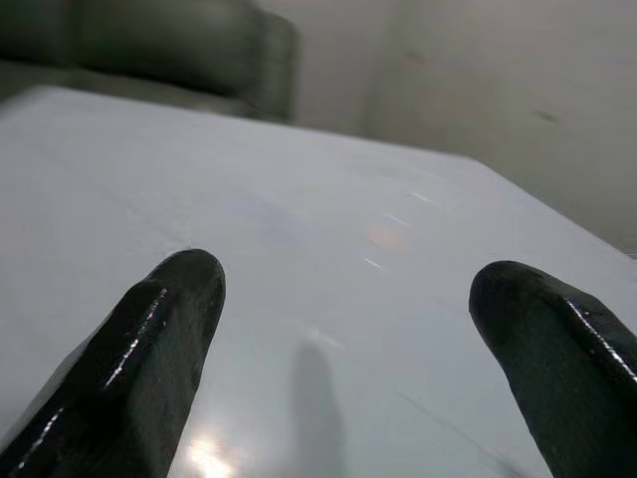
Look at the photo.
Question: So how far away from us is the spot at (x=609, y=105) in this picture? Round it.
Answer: 0.79 m.

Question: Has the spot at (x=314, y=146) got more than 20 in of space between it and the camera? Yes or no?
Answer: Yes.

